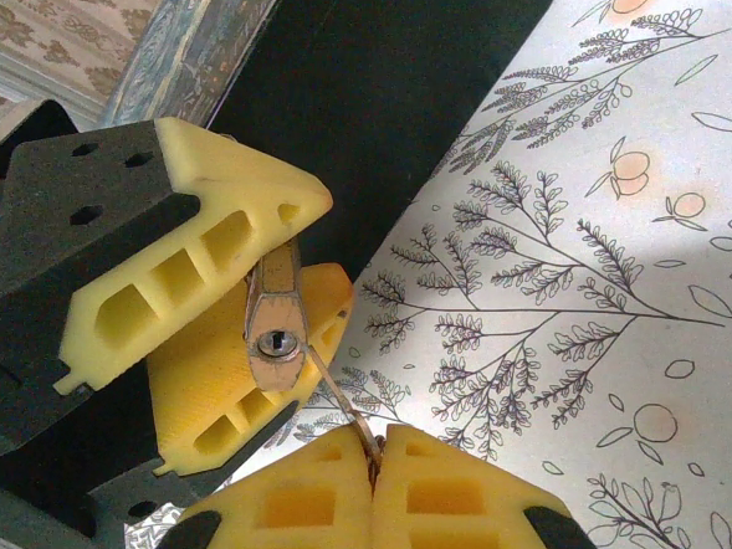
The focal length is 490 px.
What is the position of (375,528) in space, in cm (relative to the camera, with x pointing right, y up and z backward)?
(0.1, -3.2, -6.1)

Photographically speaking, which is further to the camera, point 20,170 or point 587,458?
point 587,458

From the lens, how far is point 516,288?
0.150 metres

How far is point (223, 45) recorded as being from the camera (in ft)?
0.497

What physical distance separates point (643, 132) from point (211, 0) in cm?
15.5

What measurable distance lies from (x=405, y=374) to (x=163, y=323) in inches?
3.89

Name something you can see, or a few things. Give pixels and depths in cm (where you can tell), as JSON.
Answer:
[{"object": "small brass padlock", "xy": [274, 328], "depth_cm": 9.6}, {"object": "key", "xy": [343, 405]}]

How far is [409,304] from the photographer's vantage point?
179 millimetres

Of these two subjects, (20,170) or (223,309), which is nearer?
(20,170)

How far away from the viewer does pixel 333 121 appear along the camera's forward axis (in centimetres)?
16.0

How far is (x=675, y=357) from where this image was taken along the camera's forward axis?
0.114 meters

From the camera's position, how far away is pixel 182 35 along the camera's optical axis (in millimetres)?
195

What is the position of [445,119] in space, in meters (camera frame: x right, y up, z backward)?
(0.030, 0.058, -0.181)

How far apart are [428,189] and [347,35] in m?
0.067

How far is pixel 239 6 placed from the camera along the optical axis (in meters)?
0.152

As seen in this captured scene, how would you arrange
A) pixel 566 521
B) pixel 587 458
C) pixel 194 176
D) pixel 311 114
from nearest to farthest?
pixel 566 521, pixel 194 176, pixel 587 458, pixel 311 114

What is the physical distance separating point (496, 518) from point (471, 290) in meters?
0.104

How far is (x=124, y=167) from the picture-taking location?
93 millimetres
